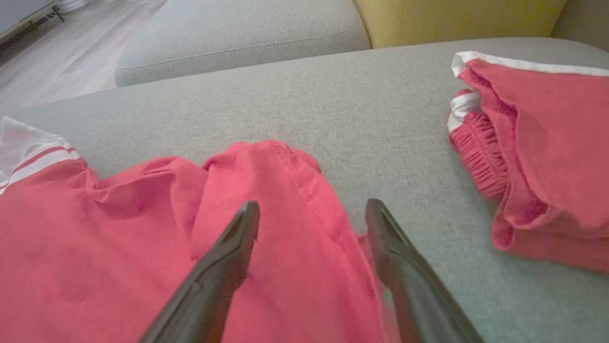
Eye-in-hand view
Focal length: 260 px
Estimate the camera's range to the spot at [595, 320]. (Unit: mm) 129 mm
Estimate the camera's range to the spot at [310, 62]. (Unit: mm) 365 mm
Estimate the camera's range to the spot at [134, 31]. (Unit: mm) 1827 mm
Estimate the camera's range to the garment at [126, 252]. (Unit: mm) 156 mm
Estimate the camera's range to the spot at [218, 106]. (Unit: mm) 304 mm
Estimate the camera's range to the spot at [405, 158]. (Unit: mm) 214 mm
